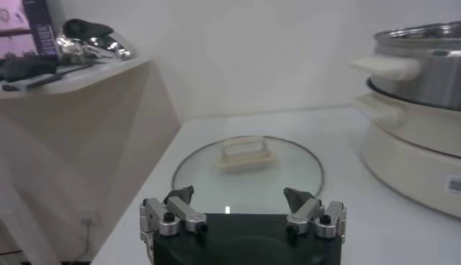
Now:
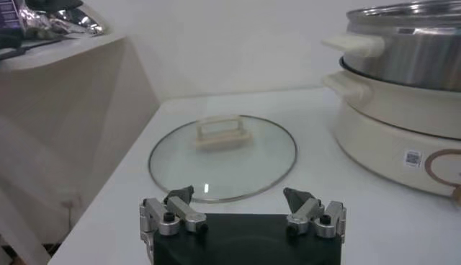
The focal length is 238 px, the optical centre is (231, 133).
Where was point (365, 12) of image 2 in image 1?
[392, 34]
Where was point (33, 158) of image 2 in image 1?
[57, 176]
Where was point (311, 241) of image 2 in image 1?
on the gripper
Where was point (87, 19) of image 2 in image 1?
[116, 44]
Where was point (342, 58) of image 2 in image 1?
[369, 80]
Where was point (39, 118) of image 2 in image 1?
[65, 137]
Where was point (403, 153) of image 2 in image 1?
[444, 179]
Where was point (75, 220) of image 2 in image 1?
[96, 239]
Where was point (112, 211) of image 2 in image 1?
[137, 234]
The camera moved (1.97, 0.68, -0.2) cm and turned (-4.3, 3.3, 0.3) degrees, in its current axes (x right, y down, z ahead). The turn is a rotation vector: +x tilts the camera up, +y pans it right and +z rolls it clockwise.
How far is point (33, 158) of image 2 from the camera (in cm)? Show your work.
Same point in image 1: (57, 176)
Lens distortion: small
With the camera's turn undone = (57, 176) rotated by (4.3, -3.3, -0.3) degrees = (37, 160)
Shift in x = 37 - 33 = 4 px, too small to triangulate
Depth: about 86.0 cm
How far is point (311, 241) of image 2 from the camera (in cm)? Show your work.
Same point in image 1: it moves with the camera, so can't triangulate
Depth: about 13.6 cm
